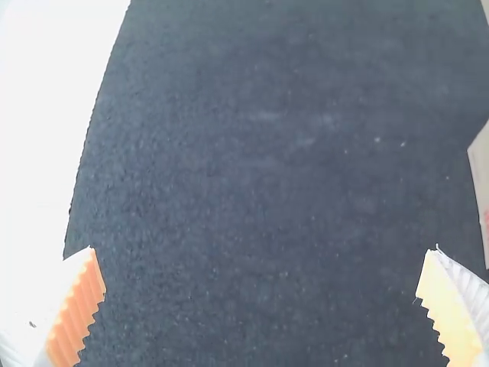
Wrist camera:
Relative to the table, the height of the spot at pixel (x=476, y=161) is 1.6 cm.
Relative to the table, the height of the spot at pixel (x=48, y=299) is 23.6 cm.
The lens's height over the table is 33.7 cm.
